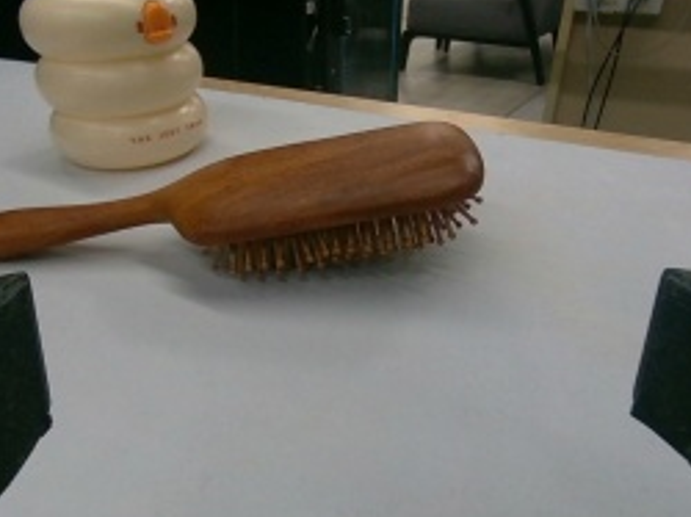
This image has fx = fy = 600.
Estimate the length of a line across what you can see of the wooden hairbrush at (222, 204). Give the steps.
Actual span: about 5.0 cm
Edge pixels: (215, 163), (235, 272)
Apparent span = sqrt((235 - 215)^2 + (272 - 163)^2) = 111 px
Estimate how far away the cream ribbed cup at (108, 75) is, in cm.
36.0
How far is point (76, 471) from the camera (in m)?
0.18
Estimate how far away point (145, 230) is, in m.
0.31
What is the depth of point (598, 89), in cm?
137.5
